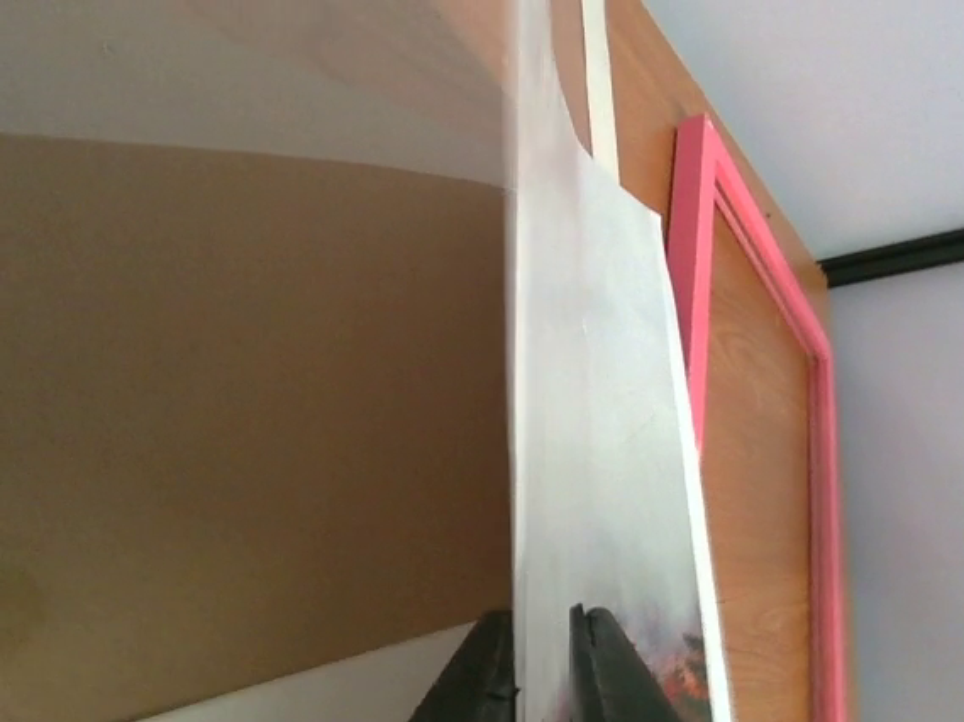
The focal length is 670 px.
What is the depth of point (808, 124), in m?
0.57
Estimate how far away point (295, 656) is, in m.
0.17
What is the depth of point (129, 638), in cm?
14.1
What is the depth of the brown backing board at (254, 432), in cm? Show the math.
Physical size ≈ 13.8 cm
Edge pixels: (254, 156), (254, 682)
Apparent size = 682 - 156 = 526 px
Depth = focal length · physical size / apparent size = 670 · 13.8 / 526 = 17.6 cm
